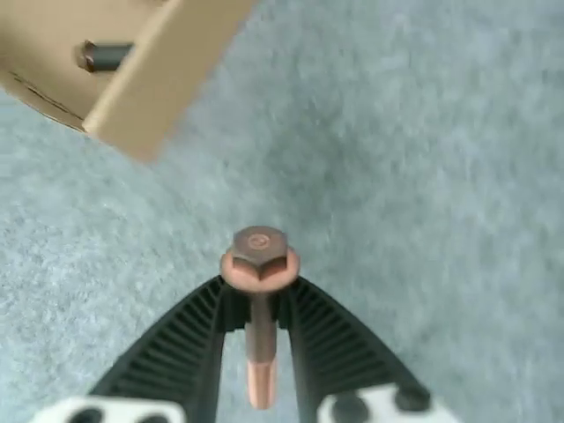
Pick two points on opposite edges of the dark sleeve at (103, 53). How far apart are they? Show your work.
True size ≈ 1.8 cm
Opposite edges: (103, 71), (104, 43)
Size in pixels = √((104 − 103)² + (71 − 43)²) = 28 px
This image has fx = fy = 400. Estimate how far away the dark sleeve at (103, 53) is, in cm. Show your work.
Distance from the camera = focal length × true size ÷ size in pixels = 400 × 1.8 ÷ 28 = 25.7 cm
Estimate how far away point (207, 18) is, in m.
0.234
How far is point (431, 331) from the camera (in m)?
0.232
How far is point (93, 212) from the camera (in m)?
0.272
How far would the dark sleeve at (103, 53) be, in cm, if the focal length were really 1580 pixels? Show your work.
Distance from the camera = focal length × true size ÷ size in pixels = 1580 × 1.8 ÷ 28 = 101.6 cm
